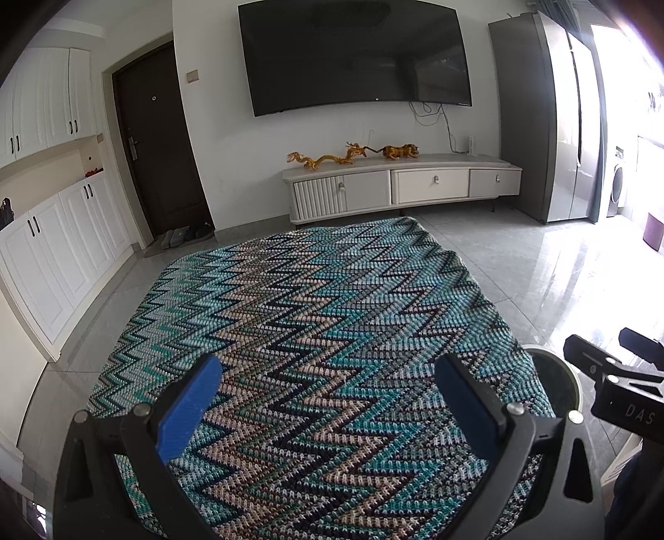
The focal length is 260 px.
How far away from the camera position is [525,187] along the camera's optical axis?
151.9 centimetres

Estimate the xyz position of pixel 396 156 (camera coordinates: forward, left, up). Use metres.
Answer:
(1.494, -0.443, 0.806)

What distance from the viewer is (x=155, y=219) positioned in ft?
7.038

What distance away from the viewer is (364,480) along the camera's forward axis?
0.155m

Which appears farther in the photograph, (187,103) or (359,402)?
(187,103)

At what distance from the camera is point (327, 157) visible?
4.921 feet

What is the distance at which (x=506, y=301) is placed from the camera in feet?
2.987

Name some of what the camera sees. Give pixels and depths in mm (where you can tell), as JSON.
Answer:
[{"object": "dark door", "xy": [158, 141], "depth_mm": 1736}, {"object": "fridge", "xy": [552, 116]}, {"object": "cloth", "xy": [316, 316], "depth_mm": 323}, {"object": "TV cabinet", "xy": [399, 187], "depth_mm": 1484}, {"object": "wall TV", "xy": [353, 54]}]

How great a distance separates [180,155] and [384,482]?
8.414ft

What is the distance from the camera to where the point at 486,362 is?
22.2 centimetres

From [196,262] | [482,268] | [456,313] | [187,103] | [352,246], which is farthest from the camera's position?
[187,103]

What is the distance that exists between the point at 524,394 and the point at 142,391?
0.442 meters

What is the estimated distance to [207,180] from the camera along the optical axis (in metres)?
1.549

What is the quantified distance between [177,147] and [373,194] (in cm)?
182.4

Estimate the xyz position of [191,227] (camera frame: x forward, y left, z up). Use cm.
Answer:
(203.7, 123.8, 47.0)

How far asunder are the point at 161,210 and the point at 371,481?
2739mm

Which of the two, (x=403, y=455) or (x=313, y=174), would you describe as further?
(x=313, y=174)

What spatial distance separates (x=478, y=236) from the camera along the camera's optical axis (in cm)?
137.9
